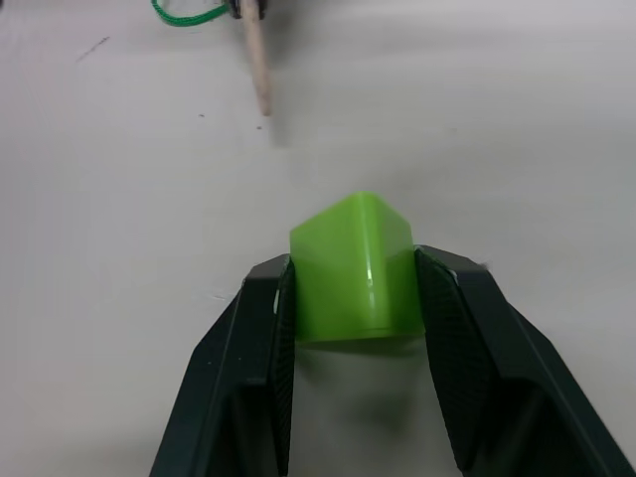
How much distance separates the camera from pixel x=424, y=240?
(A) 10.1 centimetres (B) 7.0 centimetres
A
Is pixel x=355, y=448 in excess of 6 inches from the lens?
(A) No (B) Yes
A
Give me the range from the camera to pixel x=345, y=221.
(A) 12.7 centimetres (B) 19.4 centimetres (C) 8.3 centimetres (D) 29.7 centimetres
C
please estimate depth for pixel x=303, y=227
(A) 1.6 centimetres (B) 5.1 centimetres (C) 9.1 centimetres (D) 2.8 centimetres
C
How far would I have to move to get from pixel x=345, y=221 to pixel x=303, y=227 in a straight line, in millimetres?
12 millimetres
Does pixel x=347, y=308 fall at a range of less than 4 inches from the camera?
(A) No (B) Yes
B
